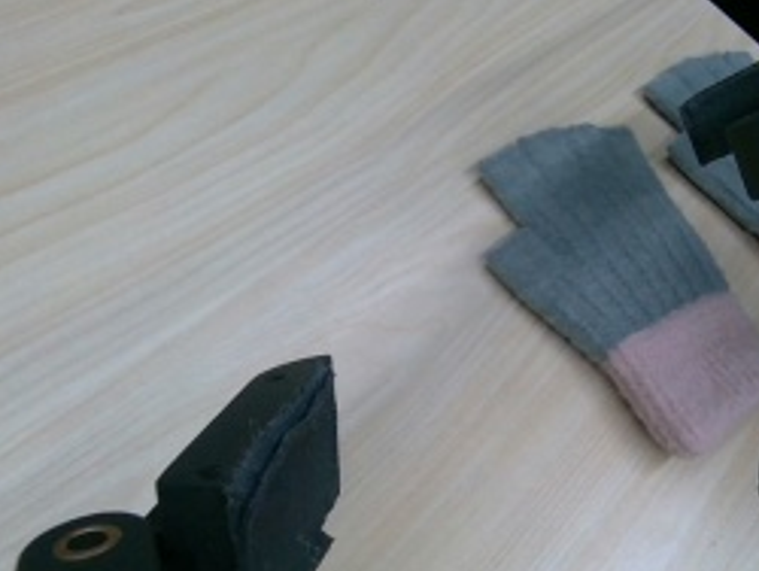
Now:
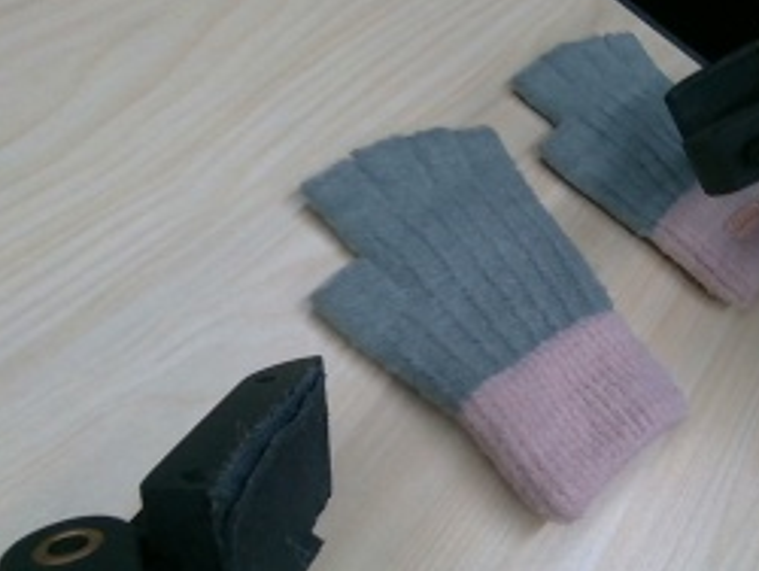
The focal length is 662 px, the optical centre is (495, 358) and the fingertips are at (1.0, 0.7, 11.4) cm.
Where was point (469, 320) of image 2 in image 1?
[613, 286]
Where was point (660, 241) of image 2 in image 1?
out of view
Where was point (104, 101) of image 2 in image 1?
[321, 82]
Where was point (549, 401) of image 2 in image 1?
[678, 358]
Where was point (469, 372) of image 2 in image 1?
[615, 328]
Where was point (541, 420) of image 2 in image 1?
[673, 373]
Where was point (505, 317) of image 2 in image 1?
[642, 287]
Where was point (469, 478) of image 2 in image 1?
[608, 414]
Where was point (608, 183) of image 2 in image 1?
[726, 183]
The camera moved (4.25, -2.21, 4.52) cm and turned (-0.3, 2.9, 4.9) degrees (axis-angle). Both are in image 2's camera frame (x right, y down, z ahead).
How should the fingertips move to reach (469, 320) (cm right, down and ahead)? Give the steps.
Same point in image 1: (613, 286)
Lens distortion: small
Corrected for the turn = (613, 286) rotated by (0.3, -2.9, -4.9) degrees = (572, 275)
Disparity in x = 572 - 469 = 103 px
Pixels from centre = 572 - 495 = 77 px
Depth = (focal length * move right - pixels from centre * move ahead) / disparity = (662 * 4.25 - 77 * 4.52) / 103 = (2813.5 - 348.04) / 103 = 2465.46 / 103 = 23.9 cm
Right of the camera = (x - centre x) * depth / focal length = (469 - 495) * 23.9 / 662 = -0.9 cm
Down from the camera = (y - centre y) * depth / focal length = (320 - 358) * 23.9 / 662 = -1.4 cm
From the fingertips = (right, down, depth) - fingertips = (-0.9, -1.4, 23.9) - (1.0, 0.7, 11.4) = (-1.9, -2.1, 12.5) cm
Is that point where the fingertips would close? no
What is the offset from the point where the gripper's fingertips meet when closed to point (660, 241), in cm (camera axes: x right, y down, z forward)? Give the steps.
Same point in image 1: out of view, so can't triangulate
Estimated depth ~ 29.3 cm
Right of the camera = (x - centre x) * depth / focal length = (660 - 495) * 29.3 / 662 = 7.3 cm
Down from the camera = (y - centre y) * depth / focal length = (241 - 358) * 29.3 / 662 = -5.2 cm
From the fingertips = (right, down, depth) - fingertips = (7.3, -5.2, 29.3) - (1.0, 0.7, 11.4) = (6.3, -5.9, 17.9) cm
Is that point where the fingertips would close? no
